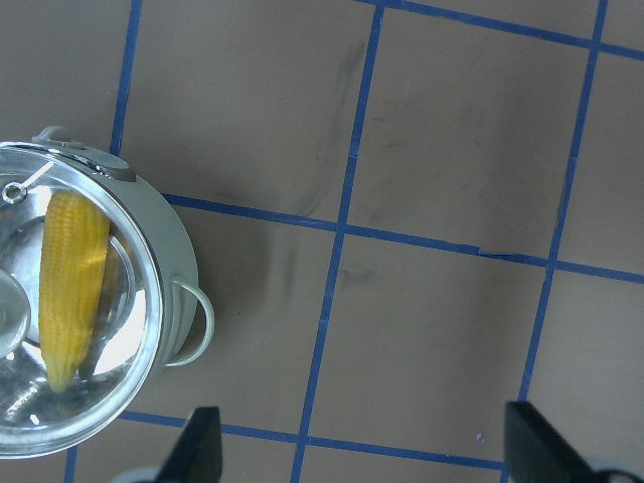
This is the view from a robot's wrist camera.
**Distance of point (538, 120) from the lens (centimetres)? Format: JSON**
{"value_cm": 49.9}

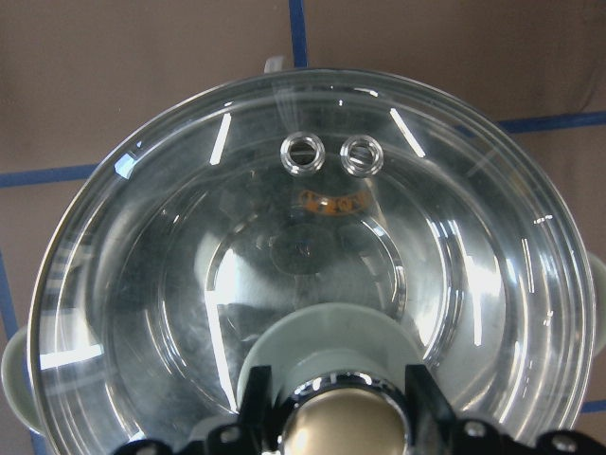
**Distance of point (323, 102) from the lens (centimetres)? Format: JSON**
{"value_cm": 19.7}

